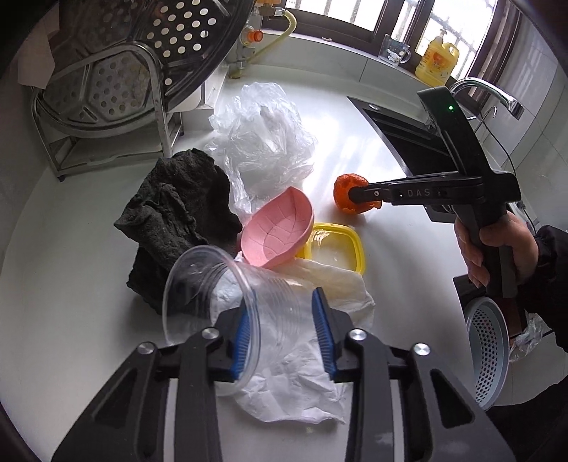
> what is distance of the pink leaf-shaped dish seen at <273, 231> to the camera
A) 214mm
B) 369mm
A)
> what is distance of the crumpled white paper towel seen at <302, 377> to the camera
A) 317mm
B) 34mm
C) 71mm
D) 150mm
D)
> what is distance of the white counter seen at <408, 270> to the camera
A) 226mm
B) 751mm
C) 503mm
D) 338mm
A)
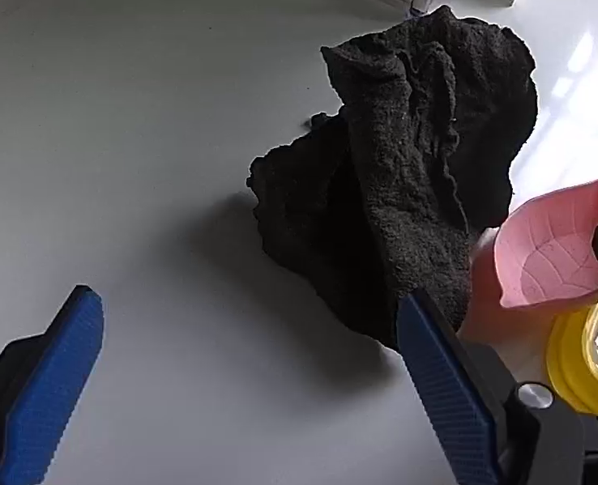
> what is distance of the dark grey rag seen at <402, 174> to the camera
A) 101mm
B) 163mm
B)
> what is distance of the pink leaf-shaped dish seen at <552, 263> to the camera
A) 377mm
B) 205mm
B)
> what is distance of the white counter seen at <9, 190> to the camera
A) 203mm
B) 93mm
A)
